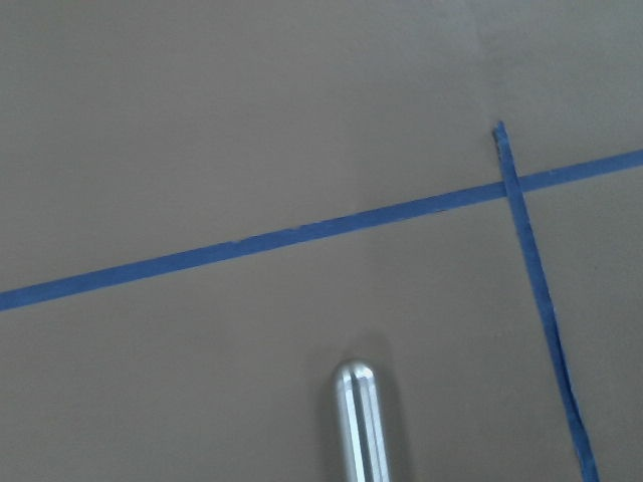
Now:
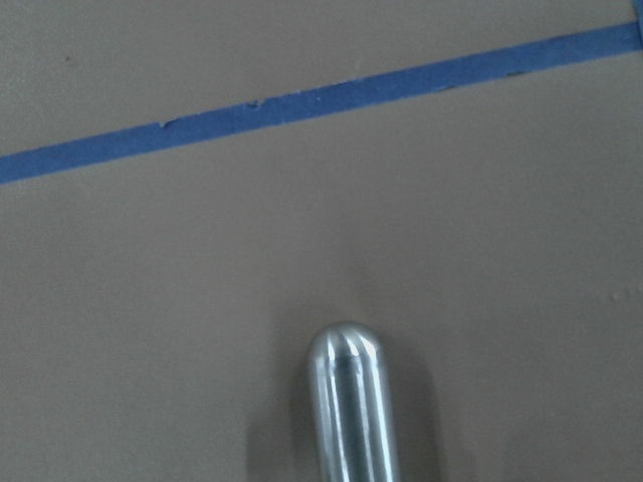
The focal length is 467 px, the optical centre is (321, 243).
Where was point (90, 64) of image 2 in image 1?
[187, 204]
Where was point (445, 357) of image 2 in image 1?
[410, 375]
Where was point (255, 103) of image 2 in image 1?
[293, 229]
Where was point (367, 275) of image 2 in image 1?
[363, 329]
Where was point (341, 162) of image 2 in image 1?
[345, 262]
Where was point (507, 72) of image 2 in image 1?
[436, 210]
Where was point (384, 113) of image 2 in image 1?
[369, 234]
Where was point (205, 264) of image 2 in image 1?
[266, 327]
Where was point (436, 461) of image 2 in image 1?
[408, 436]
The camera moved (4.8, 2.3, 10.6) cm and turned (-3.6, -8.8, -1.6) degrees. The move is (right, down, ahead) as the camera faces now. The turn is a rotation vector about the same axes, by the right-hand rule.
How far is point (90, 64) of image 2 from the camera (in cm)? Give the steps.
Match in image 1: (187, 204)
Lens distortion: small
Corrected for the turn = (187, 204) rotated by (3.6, 8.8, 1.6) degrees = (263, 173)
Parallax in x = 263 - 90 = 173 px
Pixels from centre = 263 - 321 = -58 px
Depth = (focal length × move right - pixels from centre × move ahead) / parallax = (467 × 4.8 - (-58) × 10.6) / 173 = (2241.6 - (-614.8)) / 173 = 2856.4 / 173 = 16.5 cm
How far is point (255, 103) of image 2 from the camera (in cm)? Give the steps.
Match in image 1: (293, 229)
Lens distortion: small
Corrected for the turn = (293, 229) rotated by (3.6, 8.8, 1.6) degrees = (366, 200)
Parallax in x = 366 - 255 = 111 px
Pixels from centre = 366 - 321 = 45 px
Depth = (focal length × move right - pixels from centre × move ahead) / parallax = (467 × 4.8 - 45 × 10.6) / 111 = (2241.6 - 477) / 111 = 1764.6 / 111 = 15.9 cm
